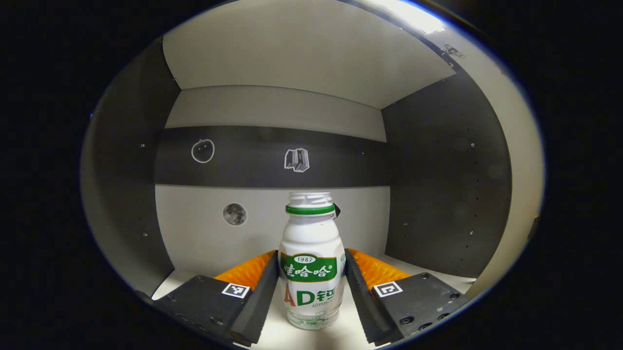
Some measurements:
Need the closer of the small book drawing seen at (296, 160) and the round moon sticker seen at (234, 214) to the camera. Going with the round moon sticker.
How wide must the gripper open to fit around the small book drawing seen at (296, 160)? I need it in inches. 1.7 inches
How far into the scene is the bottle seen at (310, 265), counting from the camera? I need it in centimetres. About 9.7 centimetres.
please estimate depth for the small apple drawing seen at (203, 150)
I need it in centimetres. It's about 21.2 centimetres away.
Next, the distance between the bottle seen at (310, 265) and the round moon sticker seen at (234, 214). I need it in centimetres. Best guess: 17.8 centimetres.
